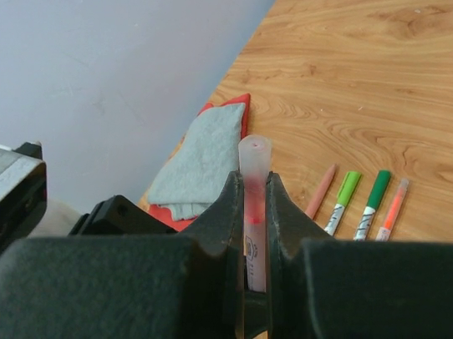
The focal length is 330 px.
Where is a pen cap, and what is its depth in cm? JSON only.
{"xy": [383, 178], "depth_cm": 33.1}
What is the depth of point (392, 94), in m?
0.393
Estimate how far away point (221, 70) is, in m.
0.816
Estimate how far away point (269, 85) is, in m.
0.603
